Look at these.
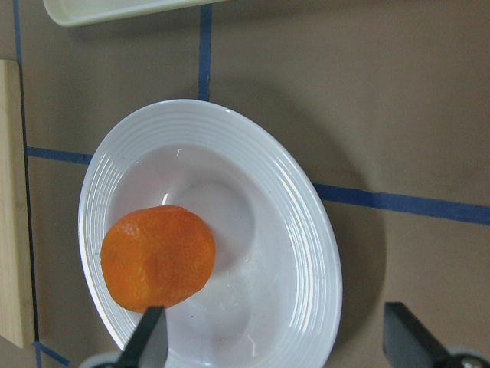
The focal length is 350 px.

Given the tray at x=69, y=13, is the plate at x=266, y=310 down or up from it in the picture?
Down.
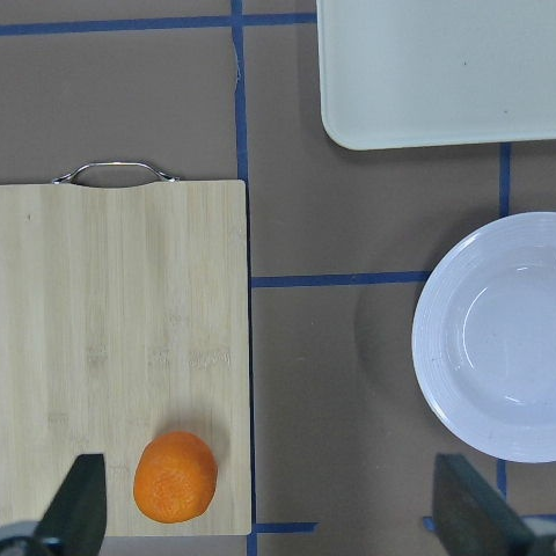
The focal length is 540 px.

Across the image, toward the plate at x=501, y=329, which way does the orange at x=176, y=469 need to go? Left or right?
Right.
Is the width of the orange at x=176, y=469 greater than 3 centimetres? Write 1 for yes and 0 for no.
1
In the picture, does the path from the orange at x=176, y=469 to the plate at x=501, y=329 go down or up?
Up.
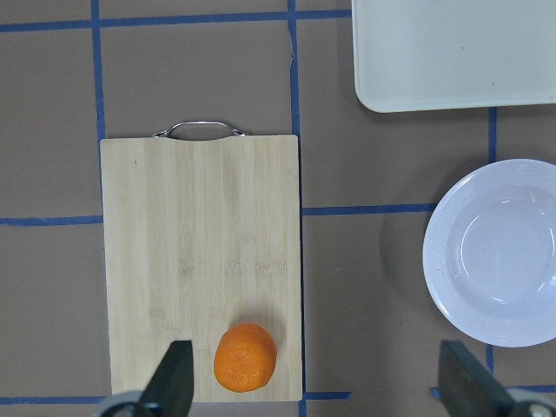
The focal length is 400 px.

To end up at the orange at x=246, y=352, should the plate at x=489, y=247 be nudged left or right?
Left.
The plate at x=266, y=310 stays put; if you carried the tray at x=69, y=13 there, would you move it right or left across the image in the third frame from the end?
Right.
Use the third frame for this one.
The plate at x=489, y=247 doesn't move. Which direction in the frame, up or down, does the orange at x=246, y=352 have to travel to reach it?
Up.
